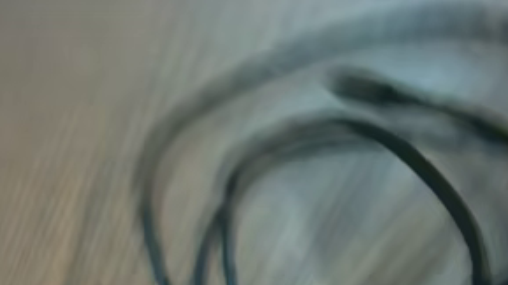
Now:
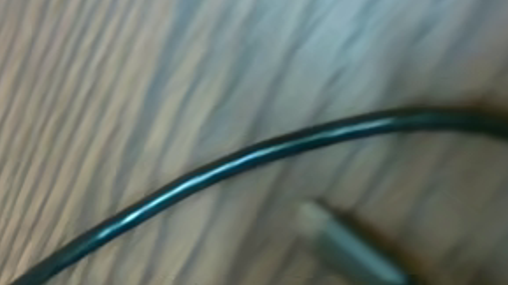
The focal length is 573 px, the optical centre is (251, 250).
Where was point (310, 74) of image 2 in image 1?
[239, 20]
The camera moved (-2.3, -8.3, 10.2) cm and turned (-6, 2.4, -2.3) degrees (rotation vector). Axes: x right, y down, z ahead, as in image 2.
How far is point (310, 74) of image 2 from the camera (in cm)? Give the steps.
Match in image 1: (239, 20)
Lens distortion: small
Without the rotation = (239, 20) rotated by (6, -2.4, 2.3) degrees = (225, -54)
Parallax in y = -54 - 74 = -128 px
Pixels from centre = -54 - 250 = -304 px
Depth = (focal length × move down - pixels from centre × move ahead) / parallax = (573 × (-8.3) - (-304) × 10.2) / (-128) = (-4755.9 - (-3100.8)) / (-128) = -1655.1 / (-128) = 12.9 cm
